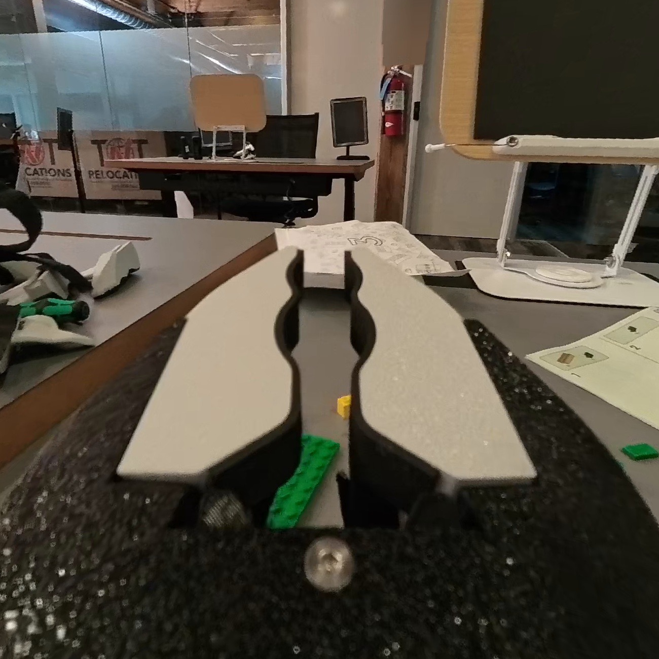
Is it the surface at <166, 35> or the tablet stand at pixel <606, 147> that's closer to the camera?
the tablet stand at pixel <606, 147>

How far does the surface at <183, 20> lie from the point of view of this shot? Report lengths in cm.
345 cm

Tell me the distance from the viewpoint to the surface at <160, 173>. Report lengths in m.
1.89 m

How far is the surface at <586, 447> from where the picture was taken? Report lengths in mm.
71 mm

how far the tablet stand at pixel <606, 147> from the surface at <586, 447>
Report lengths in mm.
475 mm

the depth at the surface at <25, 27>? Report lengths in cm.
372 cm

